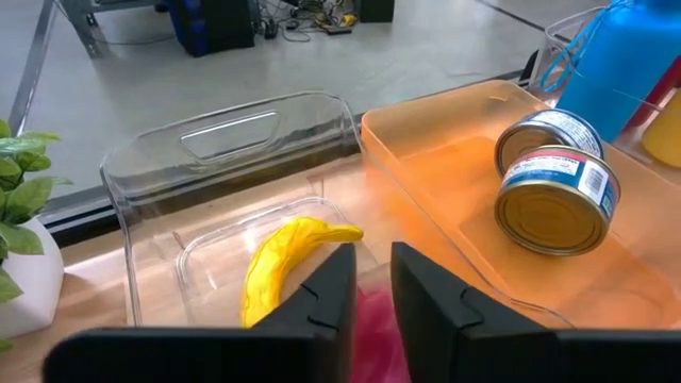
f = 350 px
Q1. Given the gripper's current pointing direction, how far ahead of the fingertips is the yellow banana at <282, 261>, in centimetres? Round it. Format: JSON
A1. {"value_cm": 12}

Q2. to point at the yellow banana at <282, 261> how must the gripper move in left right and up down
Answer in centimetres. Round it. Format: JSON Positive means right and up.
A2. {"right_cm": -5, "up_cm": -7}

